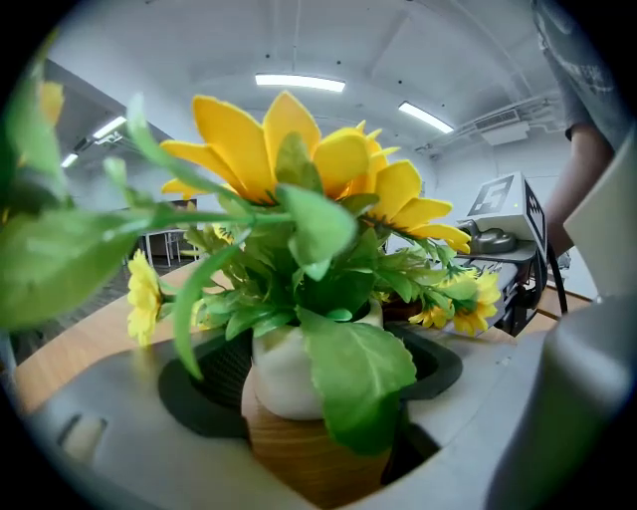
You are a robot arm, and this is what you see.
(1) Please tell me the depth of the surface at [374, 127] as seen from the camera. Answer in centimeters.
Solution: 254.2 centimeters
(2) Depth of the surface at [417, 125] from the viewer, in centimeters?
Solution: 239.0 centimeters
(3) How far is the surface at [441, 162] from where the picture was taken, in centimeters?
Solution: 313.7 centimeters
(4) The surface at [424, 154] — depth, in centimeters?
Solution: 320.2 centimeters
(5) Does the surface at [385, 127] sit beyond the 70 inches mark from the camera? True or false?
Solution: true
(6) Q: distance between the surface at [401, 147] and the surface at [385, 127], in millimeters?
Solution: 810 millimeters
